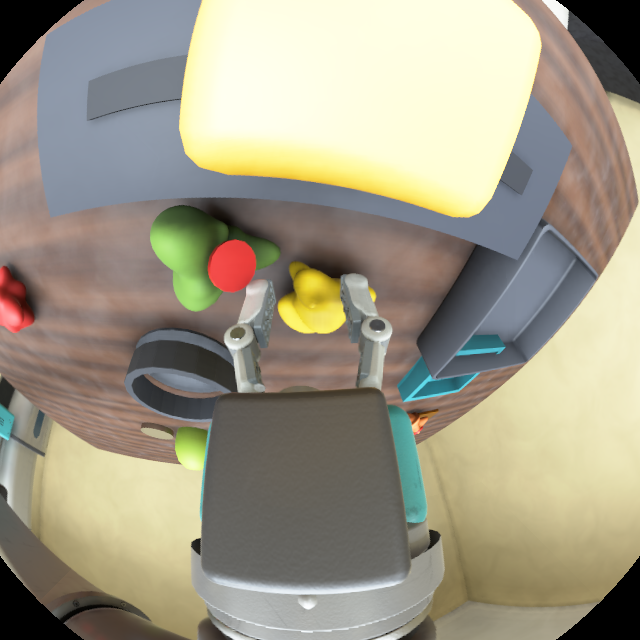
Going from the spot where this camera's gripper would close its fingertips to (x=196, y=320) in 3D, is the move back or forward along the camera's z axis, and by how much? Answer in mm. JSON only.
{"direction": "forward", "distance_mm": 60}

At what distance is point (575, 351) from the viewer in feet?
3.190

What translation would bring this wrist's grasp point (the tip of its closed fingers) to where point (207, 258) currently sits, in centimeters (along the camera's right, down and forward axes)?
(-4.7, -1.9, -1.7)

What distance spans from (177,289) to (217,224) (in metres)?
0.047

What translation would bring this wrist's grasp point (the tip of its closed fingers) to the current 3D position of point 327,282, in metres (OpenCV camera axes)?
(0.011, -0.011, 0.016)

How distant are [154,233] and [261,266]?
0.068 metres

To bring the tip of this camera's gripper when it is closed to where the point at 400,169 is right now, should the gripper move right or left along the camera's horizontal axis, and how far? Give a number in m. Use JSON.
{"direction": "right", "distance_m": 0.017}

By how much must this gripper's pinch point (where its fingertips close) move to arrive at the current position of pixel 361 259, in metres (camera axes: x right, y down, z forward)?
(0.036, -0.032, 0.044)

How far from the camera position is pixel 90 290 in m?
0.133

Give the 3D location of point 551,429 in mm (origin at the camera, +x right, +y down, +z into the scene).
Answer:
(1740, 823, 1058)

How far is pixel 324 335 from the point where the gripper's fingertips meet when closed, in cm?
10.2

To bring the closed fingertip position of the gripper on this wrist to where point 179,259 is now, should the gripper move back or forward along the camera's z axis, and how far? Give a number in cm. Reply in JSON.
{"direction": "back", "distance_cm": 3.4}

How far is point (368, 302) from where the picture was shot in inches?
4.17

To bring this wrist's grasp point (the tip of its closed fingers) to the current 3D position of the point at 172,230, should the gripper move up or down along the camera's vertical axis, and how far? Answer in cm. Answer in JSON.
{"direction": "up", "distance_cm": 2.6}

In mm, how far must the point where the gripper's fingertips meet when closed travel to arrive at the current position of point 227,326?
101

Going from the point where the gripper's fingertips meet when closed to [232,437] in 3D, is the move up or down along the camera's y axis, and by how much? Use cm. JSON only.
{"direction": "down", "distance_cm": 2.9}

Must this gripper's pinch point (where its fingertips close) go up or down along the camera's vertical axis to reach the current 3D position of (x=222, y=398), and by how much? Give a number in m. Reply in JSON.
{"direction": "down", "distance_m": 0.024}

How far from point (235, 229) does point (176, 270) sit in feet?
0.150

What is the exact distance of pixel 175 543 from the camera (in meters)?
1.214

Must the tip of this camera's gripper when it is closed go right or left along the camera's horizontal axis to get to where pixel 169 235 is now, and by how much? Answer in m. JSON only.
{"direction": "left", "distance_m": 0.054}
